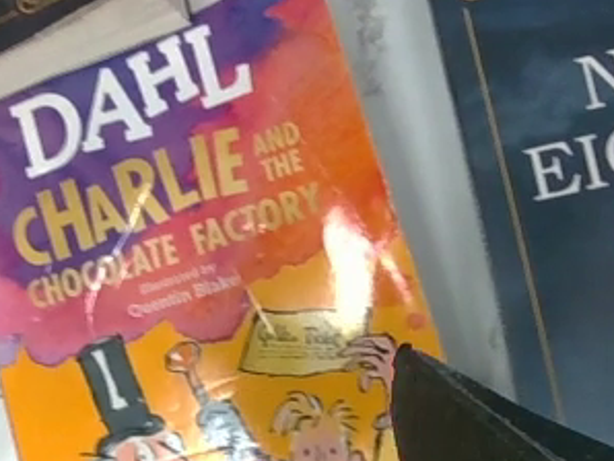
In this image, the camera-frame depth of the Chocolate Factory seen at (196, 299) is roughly 22.5 centimetres.
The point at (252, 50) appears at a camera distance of 22.5 centimetres.
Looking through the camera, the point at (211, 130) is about 22.7 centimetres away.
